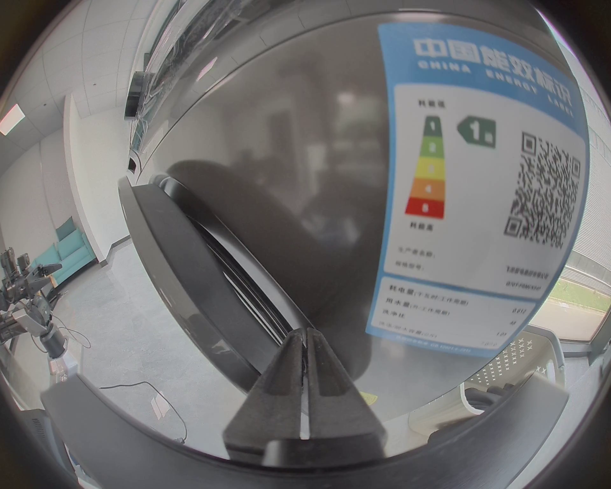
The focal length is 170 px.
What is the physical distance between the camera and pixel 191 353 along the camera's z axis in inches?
23.64

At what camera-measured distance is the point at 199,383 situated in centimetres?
48.0

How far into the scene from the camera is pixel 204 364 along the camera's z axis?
22.13 inches
